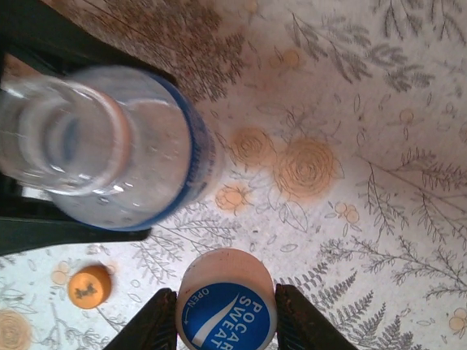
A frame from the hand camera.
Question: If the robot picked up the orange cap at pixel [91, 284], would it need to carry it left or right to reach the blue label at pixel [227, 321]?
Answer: right

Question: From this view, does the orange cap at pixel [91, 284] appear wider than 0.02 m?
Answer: yes

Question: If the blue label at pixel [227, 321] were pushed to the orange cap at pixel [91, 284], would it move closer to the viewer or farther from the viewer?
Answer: farther

